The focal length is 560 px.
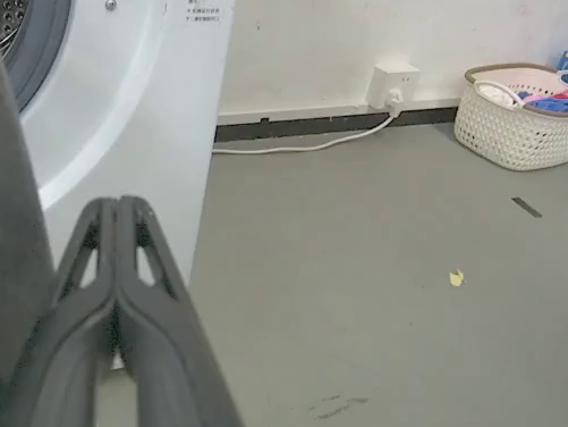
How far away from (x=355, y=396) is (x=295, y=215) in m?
0.37

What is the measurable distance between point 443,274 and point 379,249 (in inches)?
4.08

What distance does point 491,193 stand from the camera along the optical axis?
1.25 metres

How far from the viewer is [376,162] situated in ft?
4.13

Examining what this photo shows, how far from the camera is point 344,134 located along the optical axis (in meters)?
1.33

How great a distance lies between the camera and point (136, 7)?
0.42m

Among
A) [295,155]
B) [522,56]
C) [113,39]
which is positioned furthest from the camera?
[522,56]

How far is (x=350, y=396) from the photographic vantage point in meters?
0.75

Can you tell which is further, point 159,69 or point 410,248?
point 410,248

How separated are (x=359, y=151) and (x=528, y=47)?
0.50 meters

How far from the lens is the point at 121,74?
1.451ft

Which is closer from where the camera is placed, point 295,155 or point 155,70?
point 155,70

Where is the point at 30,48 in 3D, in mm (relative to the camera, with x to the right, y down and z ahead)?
(-194, -128, 391)

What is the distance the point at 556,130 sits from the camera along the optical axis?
4.292 feet

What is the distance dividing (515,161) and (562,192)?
4.18 inches

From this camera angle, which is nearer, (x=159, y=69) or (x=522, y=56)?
(x=159, y=69)

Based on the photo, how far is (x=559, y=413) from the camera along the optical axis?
0.81 meters

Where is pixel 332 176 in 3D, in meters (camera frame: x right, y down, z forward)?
(0.089, -0.074, 1.176)

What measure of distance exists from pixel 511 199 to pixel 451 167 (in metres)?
0.13

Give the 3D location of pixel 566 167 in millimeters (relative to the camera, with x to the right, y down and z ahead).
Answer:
(600, -104, 1399)

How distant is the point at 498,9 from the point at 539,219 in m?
0.47

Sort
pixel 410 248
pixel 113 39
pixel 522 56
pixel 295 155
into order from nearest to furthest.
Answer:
pixel 113 39
pixel 410 248
pixel 295 155
pixel 522 56

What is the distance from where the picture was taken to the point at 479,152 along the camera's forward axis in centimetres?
137.5
